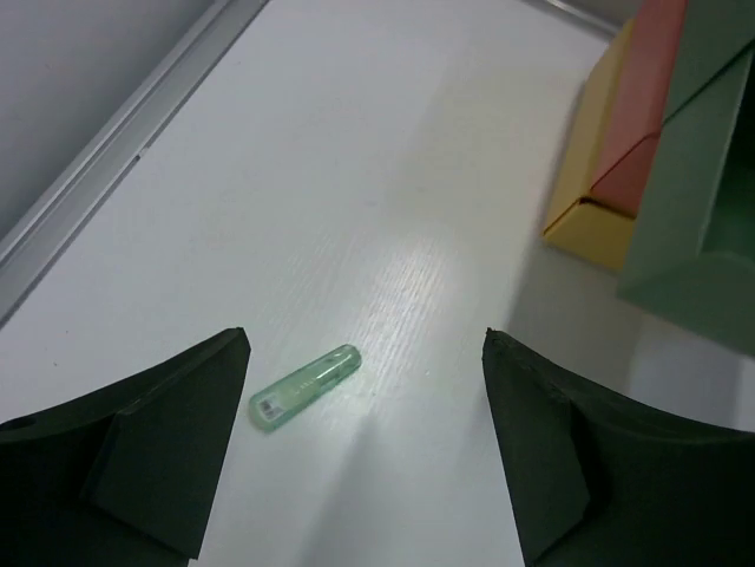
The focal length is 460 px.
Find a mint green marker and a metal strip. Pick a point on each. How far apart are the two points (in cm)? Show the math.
Mint green marker: at (303, 386), depth ≈ 32.3 cm
Metal strip: at (112, 154), depth ≈ 38.0 cm
Gap in the image plane ≈ 24.6 cm
Depth gap = 38.0 - 32.3 = 5.7 cm
Total distance = sqrt(gap in the image plane^2 + depth gap^2) = sqrt(24.6^2 + 5.7^2) = 25.3 cm
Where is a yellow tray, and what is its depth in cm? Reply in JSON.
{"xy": [586, 215], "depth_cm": 34.3}
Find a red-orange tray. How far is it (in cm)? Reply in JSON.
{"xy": [647, 100], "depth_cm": 28.5}
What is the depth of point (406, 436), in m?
0.33
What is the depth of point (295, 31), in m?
0.44
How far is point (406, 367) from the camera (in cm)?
34.8
